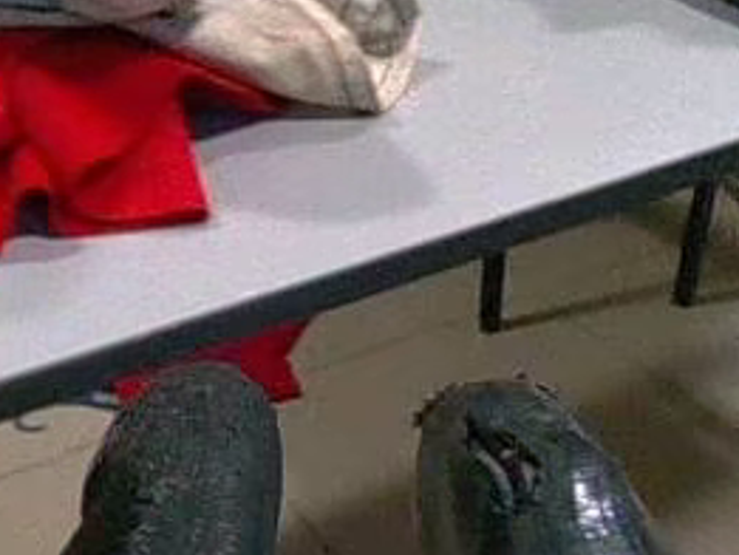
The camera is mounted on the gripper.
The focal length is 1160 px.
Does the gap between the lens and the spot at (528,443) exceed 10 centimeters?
Nope.

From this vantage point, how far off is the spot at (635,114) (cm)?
52.8 centimeters.

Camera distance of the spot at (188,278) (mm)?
399 millimeters.

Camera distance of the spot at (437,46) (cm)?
60.0 centimeters.

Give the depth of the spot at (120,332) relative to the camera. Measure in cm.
36.7 centimeters.

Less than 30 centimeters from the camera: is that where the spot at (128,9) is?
Nope.

